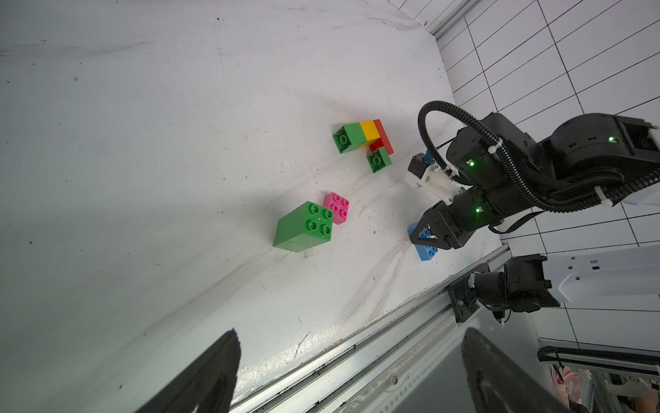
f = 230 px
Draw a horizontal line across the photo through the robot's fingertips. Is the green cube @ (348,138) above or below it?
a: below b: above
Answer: b: above
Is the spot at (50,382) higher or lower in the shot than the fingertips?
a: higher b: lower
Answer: b: lower
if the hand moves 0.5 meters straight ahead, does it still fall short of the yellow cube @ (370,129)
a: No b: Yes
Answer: a: No
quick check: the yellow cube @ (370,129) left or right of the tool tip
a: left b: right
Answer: b: right
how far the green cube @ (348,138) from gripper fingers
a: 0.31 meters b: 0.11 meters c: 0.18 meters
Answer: a: 0.31 meters
